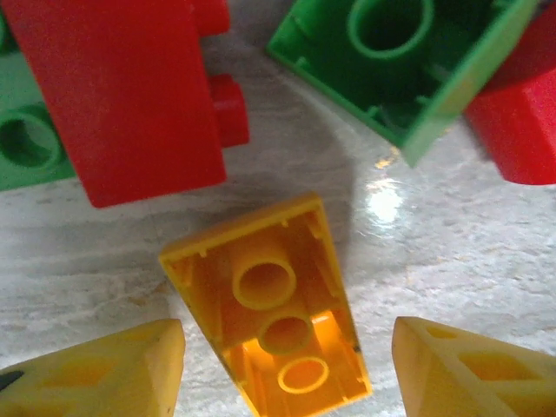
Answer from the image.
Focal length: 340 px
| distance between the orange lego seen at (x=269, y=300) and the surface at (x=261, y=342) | 1 cm |
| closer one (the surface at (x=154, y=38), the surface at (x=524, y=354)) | the surface at (x=154, y=38) |
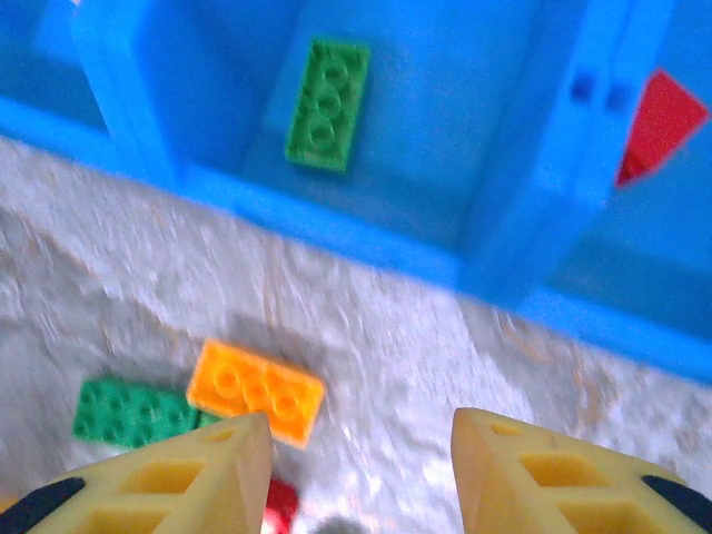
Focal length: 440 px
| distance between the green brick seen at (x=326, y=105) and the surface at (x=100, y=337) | 18 cm |
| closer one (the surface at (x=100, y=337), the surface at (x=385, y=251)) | the surface at (x=385, y=251) |
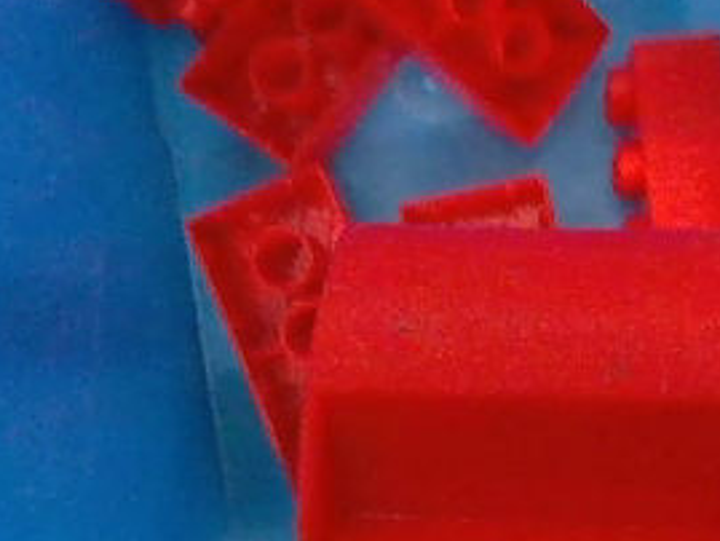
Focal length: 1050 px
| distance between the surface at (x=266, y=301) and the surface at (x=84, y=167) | 5 cm |
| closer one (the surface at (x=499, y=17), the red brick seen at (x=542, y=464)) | the red brick seen at (x=542, y=464) |
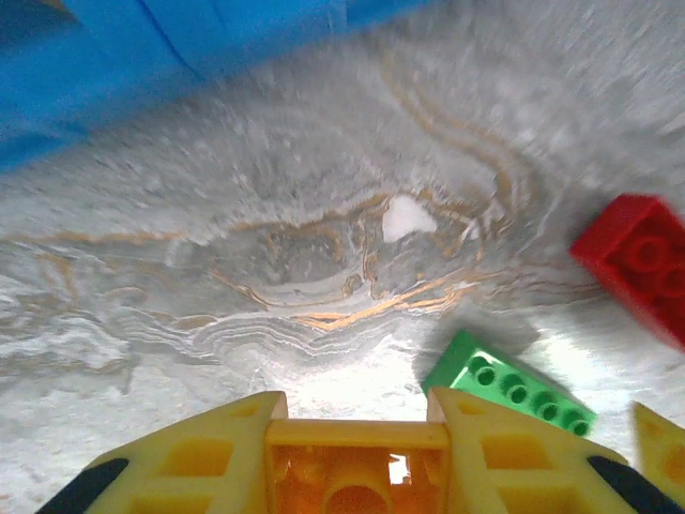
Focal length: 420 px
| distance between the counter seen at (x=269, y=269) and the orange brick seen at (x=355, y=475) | 10 cm |
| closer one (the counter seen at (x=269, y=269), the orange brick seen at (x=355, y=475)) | the orange brick |
